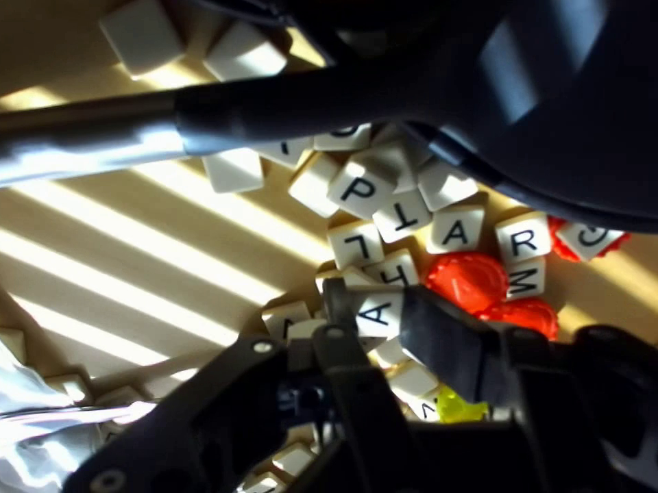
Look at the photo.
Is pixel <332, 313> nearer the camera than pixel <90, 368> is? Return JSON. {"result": true}
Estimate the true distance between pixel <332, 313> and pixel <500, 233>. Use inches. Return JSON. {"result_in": 3.1}
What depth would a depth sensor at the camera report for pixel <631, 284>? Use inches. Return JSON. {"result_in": 8.7}
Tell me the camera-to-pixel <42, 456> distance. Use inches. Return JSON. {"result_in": 9.3}
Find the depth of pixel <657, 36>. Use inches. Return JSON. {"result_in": 5.1}
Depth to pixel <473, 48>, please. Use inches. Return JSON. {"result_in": 5.6}
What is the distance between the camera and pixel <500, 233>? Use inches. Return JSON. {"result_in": 7.6}
